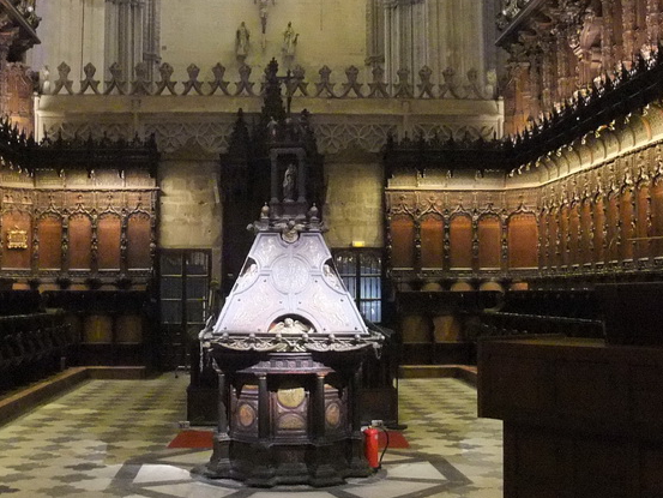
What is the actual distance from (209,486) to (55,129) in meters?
13.5

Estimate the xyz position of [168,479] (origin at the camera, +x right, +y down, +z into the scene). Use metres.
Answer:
(-1.19, 1.68, 6.59)

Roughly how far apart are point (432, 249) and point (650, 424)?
47.4 ft

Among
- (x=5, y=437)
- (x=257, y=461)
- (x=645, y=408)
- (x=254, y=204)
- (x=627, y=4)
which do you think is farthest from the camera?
(x=254, y=204)

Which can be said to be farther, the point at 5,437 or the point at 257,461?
the point at 5,437

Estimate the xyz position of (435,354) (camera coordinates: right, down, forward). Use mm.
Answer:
(1966, 1992, 17284)

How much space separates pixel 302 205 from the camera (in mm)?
8854

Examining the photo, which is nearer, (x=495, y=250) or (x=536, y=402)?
(x=536, y=402)

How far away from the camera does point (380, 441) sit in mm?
7009

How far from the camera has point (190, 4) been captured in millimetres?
37484

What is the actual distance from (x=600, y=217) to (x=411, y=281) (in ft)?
14.9

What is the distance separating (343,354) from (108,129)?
1275 cm

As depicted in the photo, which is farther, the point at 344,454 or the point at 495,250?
the point at 495,250

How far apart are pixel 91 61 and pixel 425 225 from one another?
10.5 meters

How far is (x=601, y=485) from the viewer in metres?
3.78

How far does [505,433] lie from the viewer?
4196 mm

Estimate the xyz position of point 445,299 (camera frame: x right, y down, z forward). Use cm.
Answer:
(217, 96, 1744)

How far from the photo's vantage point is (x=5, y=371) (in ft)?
34.8

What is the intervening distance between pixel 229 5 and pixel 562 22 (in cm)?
2402

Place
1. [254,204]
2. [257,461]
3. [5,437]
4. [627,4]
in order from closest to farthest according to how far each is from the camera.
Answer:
[257,461] → [5,437] → [627,4] → [254,204]

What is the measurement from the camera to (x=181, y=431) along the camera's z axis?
29.4 ft

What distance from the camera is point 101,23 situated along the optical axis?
75.8ft

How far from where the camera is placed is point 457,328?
1754cm
